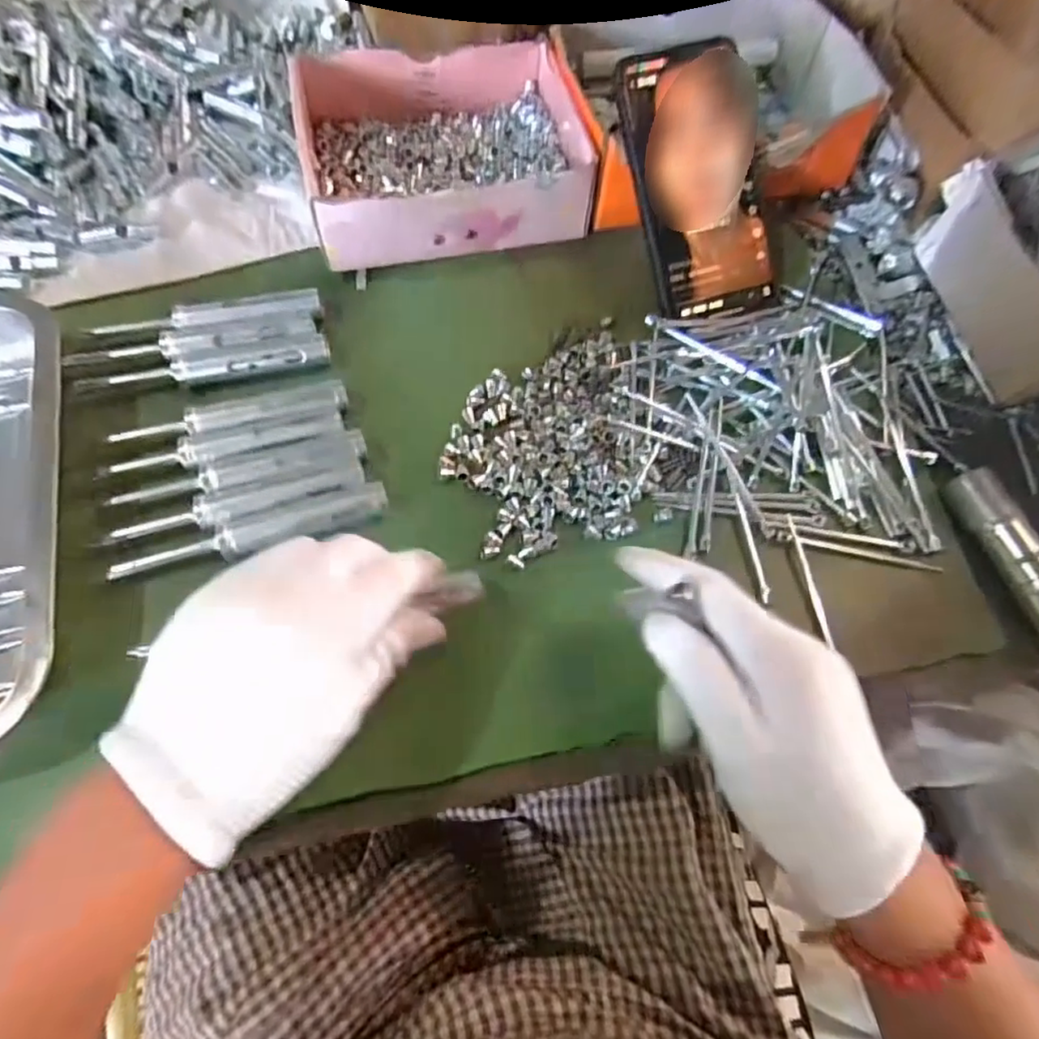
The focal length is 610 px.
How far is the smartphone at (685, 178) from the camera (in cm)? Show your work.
Opposite edges: (681, 44), (715, 314)
Physical size parallel to the image plane ≈ 16.4 cm
Size in the image = √((715 - 681)² + (314 - 44)²) = 272 px
Distance from the camera = focal length × physical size / size in the image = 610 × 16.4 / 272 = 36.8 cm
